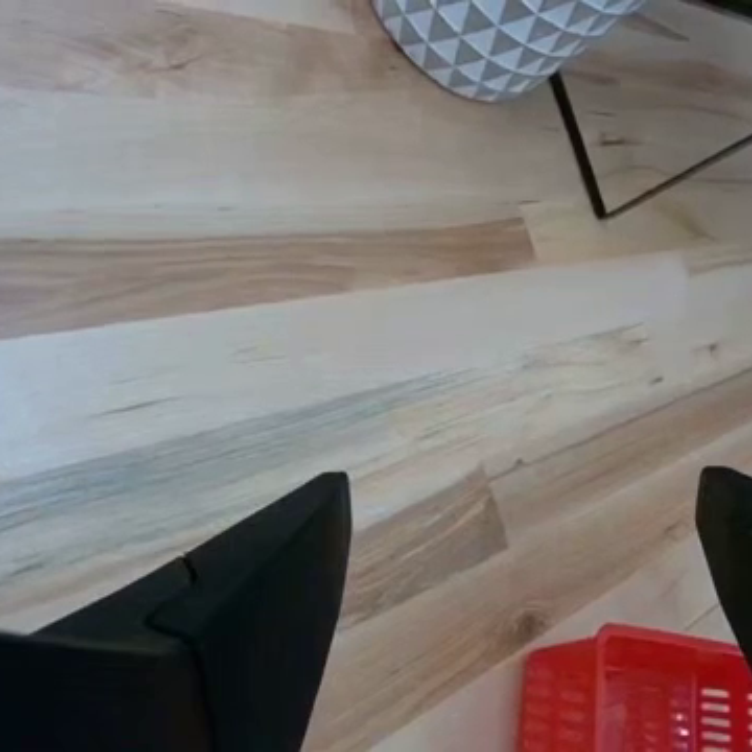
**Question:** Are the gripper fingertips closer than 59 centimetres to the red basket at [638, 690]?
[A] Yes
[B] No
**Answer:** [A] Yes

